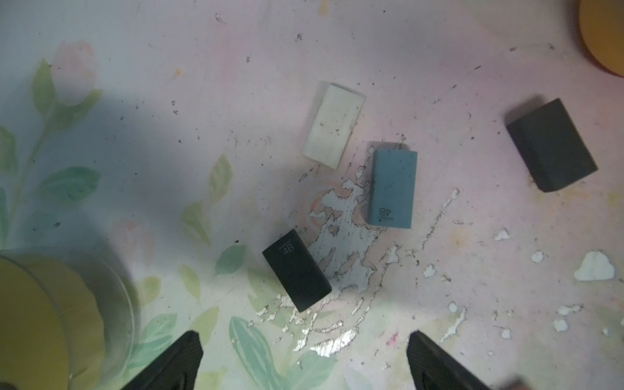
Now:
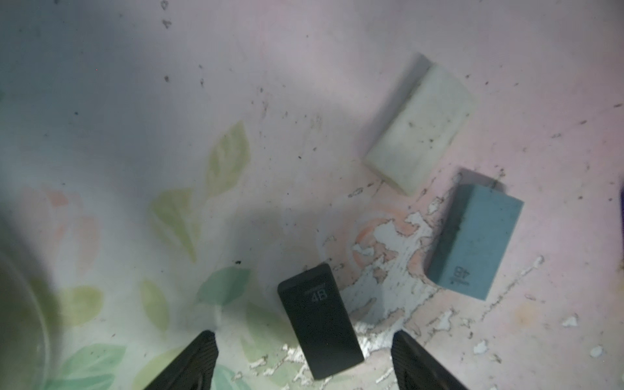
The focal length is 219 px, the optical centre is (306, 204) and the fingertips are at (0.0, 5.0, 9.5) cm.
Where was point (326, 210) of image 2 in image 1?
[286, 193]
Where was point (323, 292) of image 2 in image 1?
[290, 245]
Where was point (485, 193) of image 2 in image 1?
[385, 153]
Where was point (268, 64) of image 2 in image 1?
[233, 115]
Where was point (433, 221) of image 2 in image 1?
[362, 183]
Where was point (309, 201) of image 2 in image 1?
[274, 190]
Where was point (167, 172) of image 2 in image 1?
[186, 194]
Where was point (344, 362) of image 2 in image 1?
[317, 294]
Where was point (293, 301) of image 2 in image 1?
[272, 256]
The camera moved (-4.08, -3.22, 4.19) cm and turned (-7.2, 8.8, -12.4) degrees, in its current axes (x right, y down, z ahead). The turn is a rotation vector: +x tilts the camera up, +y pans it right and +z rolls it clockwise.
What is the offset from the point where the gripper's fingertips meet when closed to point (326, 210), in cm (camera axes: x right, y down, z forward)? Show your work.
Same point in image 1: (286, 193)
Lens distortion: small
Without the rotation = (286, 193) rotated by (7.2, -8.8, 12.4) degrees = (257, 157)
Parallax in x = 257 − 326 = -69 px
Pixels from centre = 257 − 306 = -49 px
Depth = (focal length × move right − pixels from centre × move ahead) ÷ parallax = (219 × (-4.08) − (-49) × 4.19) ÷ (-69) = (-893.52 − (-205.31)) ÷ (-69) = -688.21 ÷ (-69) = 10.0 cm
Right of the camera = (x − centre x) × depth ÷ focal length = (326 − 306) × 10.0 ÷ 219 = 0.9 cm
Down from the camera = (y − centre y) × depth ÷ focal length = (210 − 204) × 10.0 ÷ 219 = 0.3 cm
Offset = (right, down, depth) − fingertips = (0.9, 0.3, 10.0) − (0.0, 5.0, 9.5) = (0.9, -4.7, 0.5) cm
Between the fingers? no
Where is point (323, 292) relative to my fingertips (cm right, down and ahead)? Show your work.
Same point in image 1: (290, 245)
Lens distortion: small
Without the rotation = (290, 245) rotated by (7.2, -8.8, 12.4) degrees = (251, 210)
Parallax in y = 210 − 292 = -82 px
Pixels from centre = 210 − 204 = 6 px
Depth = (focal length × move down − pixels from centre × move ahead) ÷ parallax = (219 × (-3.22) − 6 × 4.19) ÷ (-82) = (-705.18 − 25.14) ÷ (-82) = -730.32 ÷ (-82) = 8.9 cm
Right of the camera ≈ 0.7 cm
Down from the camera ≈ 3.3 cm
Offset = (right, down, depth) − fingertips = (0.7, 3.3, 8.9) − (0.0, 5.0, 9.5) = (0.7, -1.7, -0.6) cm
Between the fingers? no
